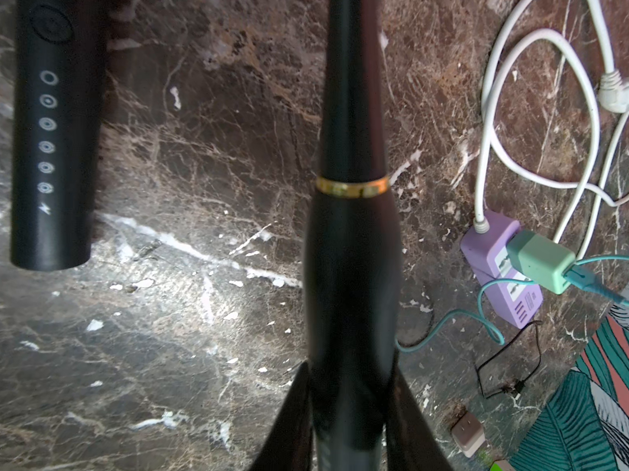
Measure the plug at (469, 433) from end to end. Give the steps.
Actual size ≈ 4.4 cm
Edge pixels: (458, 445), (480, 422)
Apparent size = √((480 − 458)² + (445 − 422)²) = 32 px
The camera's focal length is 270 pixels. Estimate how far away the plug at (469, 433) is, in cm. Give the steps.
Distance = focal length × actual size ÷ apparent size = 270 × 4.4 ÷ 32 = 37.1 cm
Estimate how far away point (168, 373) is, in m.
0.17
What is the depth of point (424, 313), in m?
0.28
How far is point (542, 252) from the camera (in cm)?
23.5
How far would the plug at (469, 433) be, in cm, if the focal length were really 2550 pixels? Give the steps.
Distance = focal length × actual size ÷ apparent size = 2550 × 4.4 ÷ 32 = 350.6 cm
